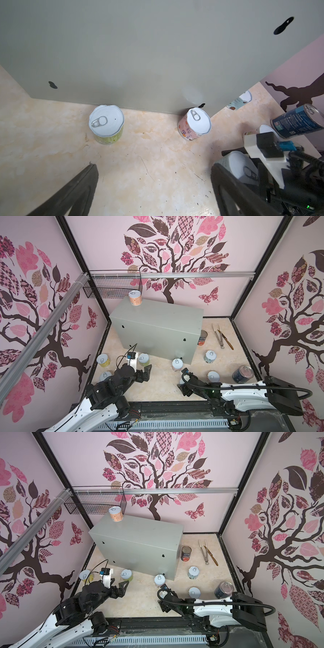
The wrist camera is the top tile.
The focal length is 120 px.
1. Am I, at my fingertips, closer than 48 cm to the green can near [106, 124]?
Yes
